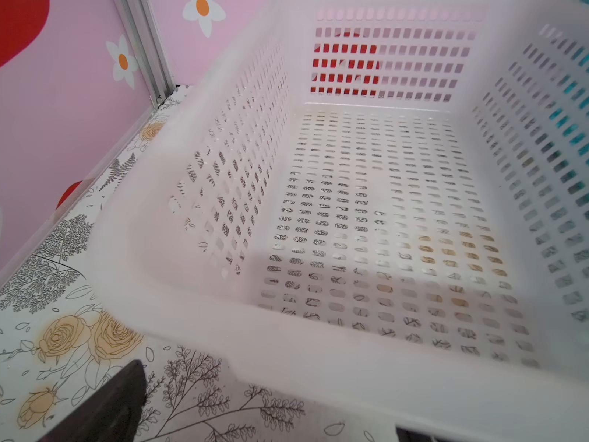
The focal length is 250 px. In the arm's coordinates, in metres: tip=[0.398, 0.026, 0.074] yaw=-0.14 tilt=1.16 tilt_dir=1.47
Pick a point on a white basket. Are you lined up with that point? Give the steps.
White basket: pixel (416, 209)
Going straight down, the gripper lands at: (273, 401)
Error right in the picture ≈ 0.126 m
Error up in the picture ≈ 0.127 m
Picture right, in the arm's axes = (cos(yaw), sin(yaw)) = (cos(-0.14), sin(-0.14)) = (0.990, -0.140)
Picture up, in the arm's axes = (-sin(yaw), cos(yaw)) = (0.140, 0.990)
Move = error right × picture right + error up × picture up = 0.126 × (0.990, -0.140) + 0.127 × (0.140, 0.990) = (0.143, 0.108) m
Goal = tip + move = (0.398, 0.026) + (0.143, 0.108) = (0.541, 0.134) m
Length of the move = √(0.143² + 0.108²) = 0.179 m
Lined up (within 0.02 m)? 0.179 ≥ 0.02, so no
